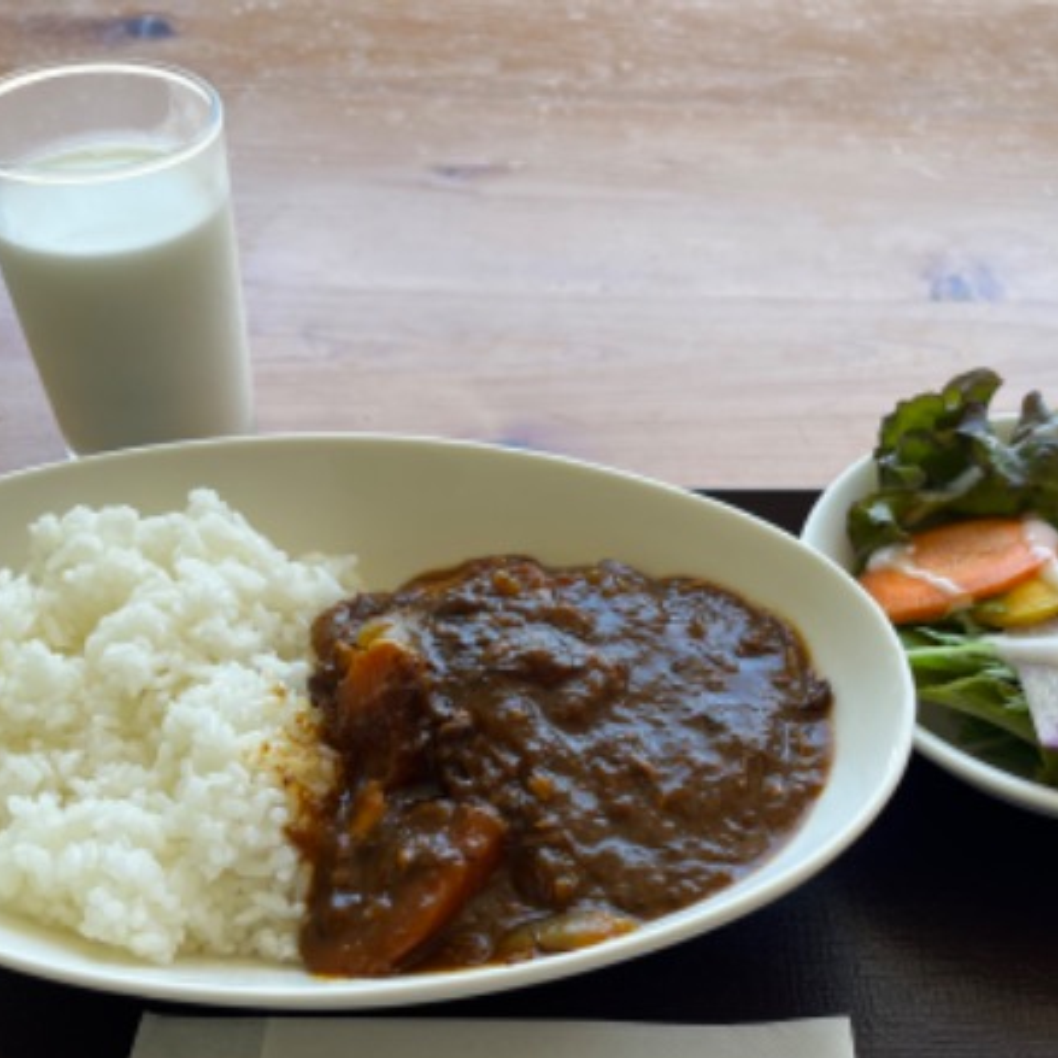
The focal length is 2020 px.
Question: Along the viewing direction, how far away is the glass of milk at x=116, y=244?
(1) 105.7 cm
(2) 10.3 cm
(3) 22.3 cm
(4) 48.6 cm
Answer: (4) 48.6 cm

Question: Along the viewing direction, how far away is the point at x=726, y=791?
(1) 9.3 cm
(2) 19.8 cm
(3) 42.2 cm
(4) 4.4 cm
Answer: (3) 42.2 cm

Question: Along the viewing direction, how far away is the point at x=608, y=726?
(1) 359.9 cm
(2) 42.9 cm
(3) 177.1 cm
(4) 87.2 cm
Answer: (2) 42.9 cm

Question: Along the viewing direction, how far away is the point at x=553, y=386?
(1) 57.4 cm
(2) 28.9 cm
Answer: (1) 57.4 cm

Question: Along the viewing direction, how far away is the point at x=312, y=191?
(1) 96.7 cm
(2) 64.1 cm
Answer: (2) 64.1 cm

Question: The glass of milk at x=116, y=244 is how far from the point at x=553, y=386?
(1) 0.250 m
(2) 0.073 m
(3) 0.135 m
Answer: (3) 0.135 m

